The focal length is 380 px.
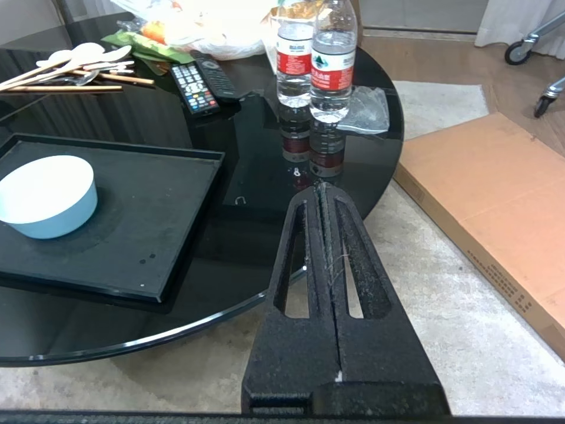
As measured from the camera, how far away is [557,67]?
1567mm

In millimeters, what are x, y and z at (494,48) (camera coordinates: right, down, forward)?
(959, -741, 1707)

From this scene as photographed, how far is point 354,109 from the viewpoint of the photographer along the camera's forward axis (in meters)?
0.634

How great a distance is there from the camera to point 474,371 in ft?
2.573

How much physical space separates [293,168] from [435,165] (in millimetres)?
706

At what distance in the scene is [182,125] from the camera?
63.4cm

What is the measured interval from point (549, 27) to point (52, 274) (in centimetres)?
182.6

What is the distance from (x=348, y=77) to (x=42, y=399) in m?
0.846

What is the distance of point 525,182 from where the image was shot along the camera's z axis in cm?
102.8

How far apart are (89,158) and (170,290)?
0.893 ft

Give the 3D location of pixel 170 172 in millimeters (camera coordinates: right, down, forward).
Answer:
(-158, -56, 544)

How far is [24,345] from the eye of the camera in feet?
1.278

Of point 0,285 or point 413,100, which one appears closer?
point 0,285

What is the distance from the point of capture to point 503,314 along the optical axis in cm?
87.3

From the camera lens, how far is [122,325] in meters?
0.399

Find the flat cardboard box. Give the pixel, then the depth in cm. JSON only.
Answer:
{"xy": [529, 224], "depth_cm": 93.9}

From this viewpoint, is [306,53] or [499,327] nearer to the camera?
[306,53]

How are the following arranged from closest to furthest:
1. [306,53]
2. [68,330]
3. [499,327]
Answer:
1. [68,330]
2. [306,53]
3. [499,327]
